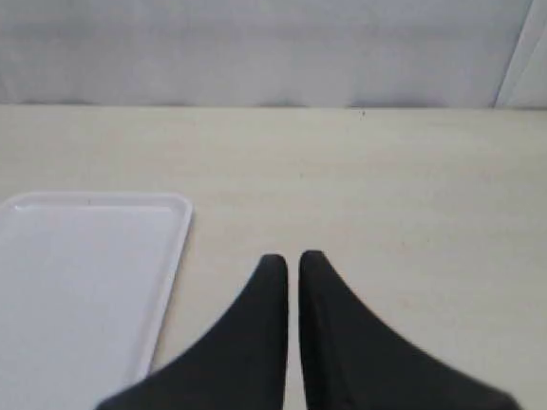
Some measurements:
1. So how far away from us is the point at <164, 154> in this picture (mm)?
592 mm
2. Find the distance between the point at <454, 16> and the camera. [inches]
24.4 in
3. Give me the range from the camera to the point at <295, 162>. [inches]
22.6 in
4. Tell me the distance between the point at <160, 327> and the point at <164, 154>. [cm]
28.6 cm
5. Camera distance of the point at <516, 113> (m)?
0.703 m
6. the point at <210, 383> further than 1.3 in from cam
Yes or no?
Yes
